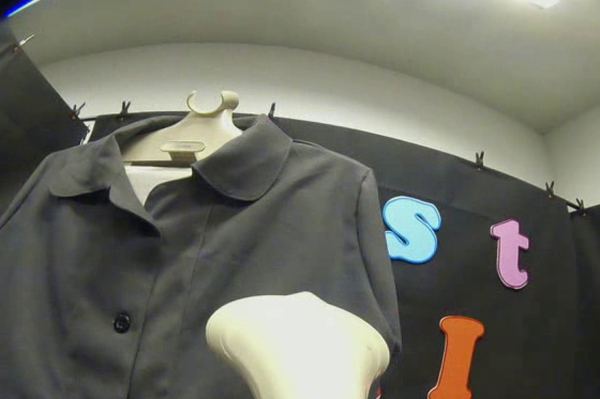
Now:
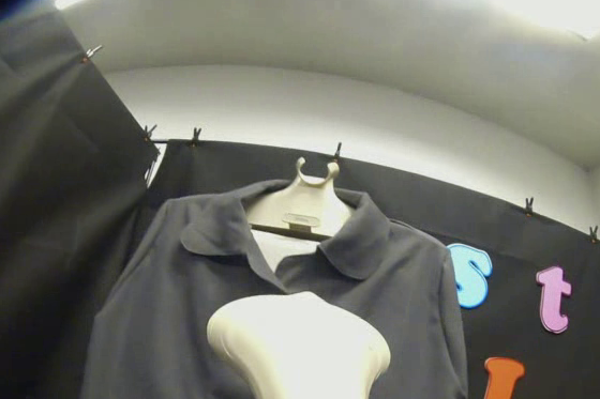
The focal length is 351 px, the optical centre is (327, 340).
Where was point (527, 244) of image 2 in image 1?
[479, 197]
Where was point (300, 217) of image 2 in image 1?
[181, 144]
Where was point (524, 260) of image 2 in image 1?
[476, 213]
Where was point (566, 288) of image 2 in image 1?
[523, 242]
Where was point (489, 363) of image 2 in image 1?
[444, 322]
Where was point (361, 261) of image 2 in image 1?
[249, 180]
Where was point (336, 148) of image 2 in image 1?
[270, 108]
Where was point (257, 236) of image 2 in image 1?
[130, 170]
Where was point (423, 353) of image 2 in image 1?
[339, 287]
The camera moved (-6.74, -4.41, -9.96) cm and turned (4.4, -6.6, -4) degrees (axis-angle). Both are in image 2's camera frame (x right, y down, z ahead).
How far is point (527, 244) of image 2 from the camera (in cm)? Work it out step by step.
Same point in image 1: (479, 197)
Lens distortion: too large to triangulate
Depth ≈ 122.0 cm
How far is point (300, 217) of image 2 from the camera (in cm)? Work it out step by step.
Same point in image 1: (181, 144)
Lens distortion: too large to triangulate
Depth ≈ 43.8 cm
